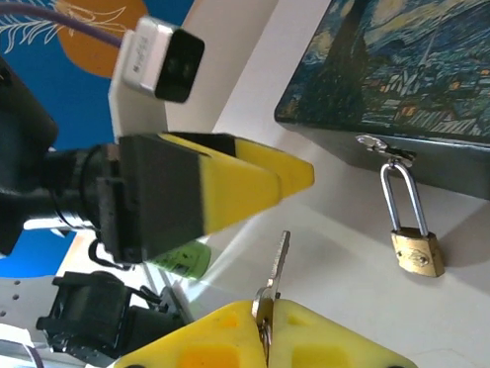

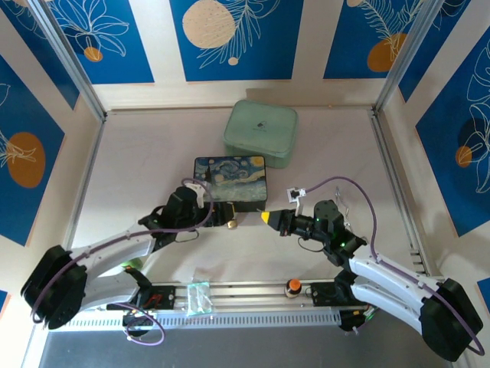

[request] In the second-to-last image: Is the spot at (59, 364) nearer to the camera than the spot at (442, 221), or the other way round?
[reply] spot at (442, 221)
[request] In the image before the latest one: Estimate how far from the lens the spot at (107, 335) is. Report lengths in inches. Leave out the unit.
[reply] 15.9
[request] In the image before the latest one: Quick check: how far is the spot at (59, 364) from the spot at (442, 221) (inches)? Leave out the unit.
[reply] 26.3
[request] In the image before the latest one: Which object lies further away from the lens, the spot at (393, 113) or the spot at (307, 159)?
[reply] spot at (307, 159)
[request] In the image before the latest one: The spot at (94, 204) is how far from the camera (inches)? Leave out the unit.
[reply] 9.4
